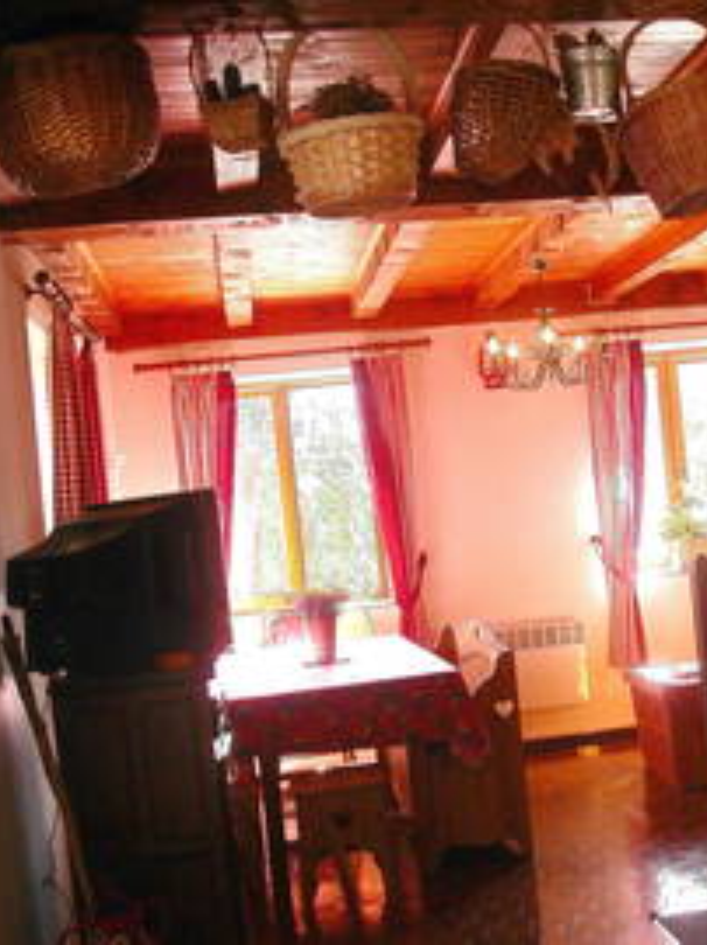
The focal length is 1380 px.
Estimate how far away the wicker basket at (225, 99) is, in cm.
315.0
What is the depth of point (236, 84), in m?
3.08
